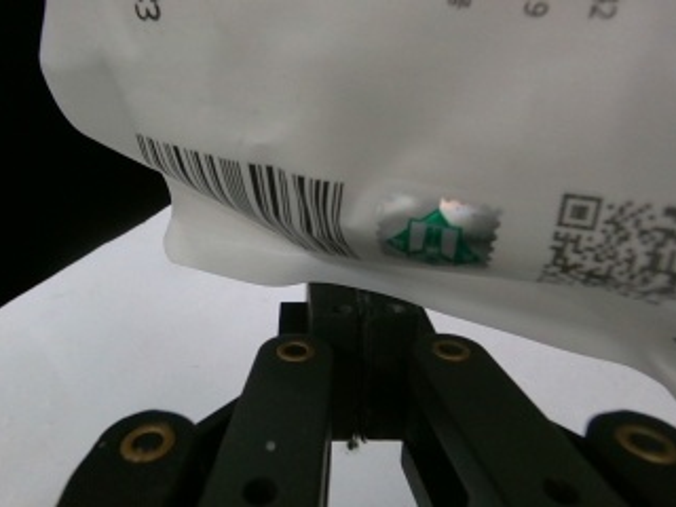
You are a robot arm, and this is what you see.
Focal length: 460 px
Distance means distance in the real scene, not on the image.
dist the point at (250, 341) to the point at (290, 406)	0.189 m
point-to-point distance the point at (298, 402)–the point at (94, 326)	0.272 m
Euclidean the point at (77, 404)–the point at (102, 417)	0.023 m
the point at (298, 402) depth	0.062 m
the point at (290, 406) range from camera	0.062 m
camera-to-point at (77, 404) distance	0.236 m
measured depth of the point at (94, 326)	0.286 m
